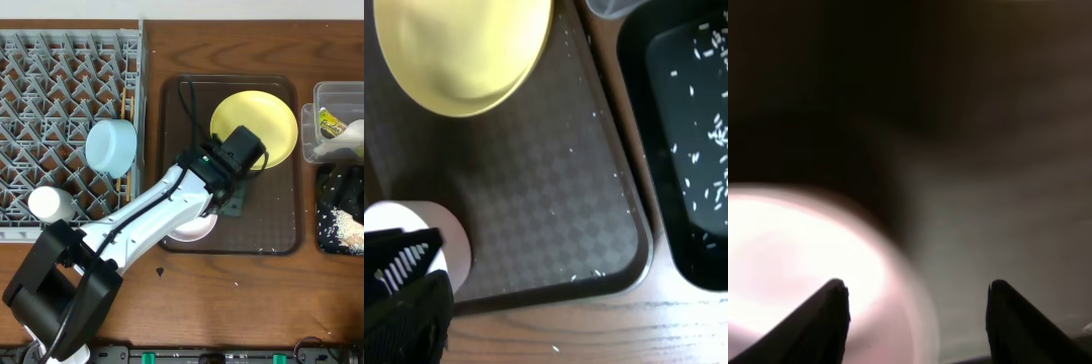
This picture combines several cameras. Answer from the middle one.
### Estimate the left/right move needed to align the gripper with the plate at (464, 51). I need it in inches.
Something like 4.4 in to the left.

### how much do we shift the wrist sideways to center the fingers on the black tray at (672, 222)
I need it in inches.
Maybe 2.3 in to the right.

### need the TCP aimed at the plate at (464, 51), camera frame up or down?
Should be up.

